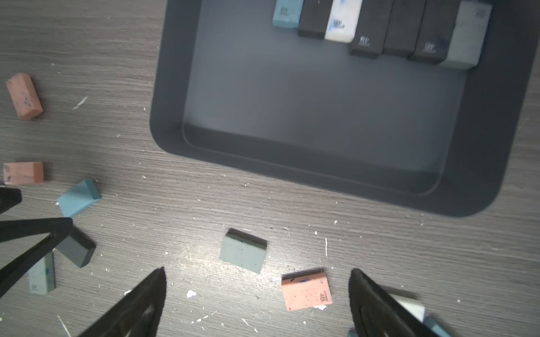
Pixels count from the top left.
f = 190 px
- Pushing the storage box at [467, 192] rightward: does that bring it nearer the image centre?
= no
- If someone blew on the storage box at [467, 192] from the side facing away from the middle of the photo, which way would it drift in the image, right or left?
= left
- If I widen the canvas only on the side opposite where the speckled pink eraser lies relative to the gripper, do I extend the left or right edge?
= left
